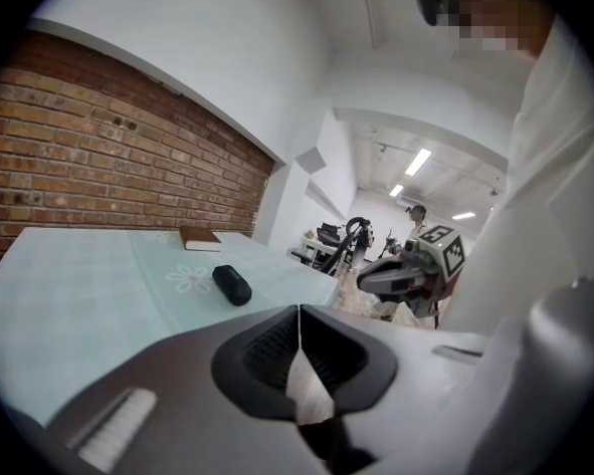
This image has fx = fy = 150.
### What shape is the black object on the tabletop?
It is an elongated oval with rounded ends.

### I'd like the distance from the camera to the point at (194, 218). Use millimetres. Digits only.
800

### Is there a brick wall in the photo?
Yes, there is a brick wall on the left.

### What distance separates the case located at (232, 284) from the point at (194, 218)? Use millimetres. Digits only.
660

### What's the straight distance from the point at (327, 186) over to the point at (257, 102)? Use millimetres. Digits only.
1783

### Which is farther out, the case located at (232, 284) or the point at (383, 218)?
point at (383, 218)

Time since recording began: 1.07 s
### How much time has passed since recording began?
1.07 s

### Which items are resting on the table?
A brown book and a black case are resting on the table.

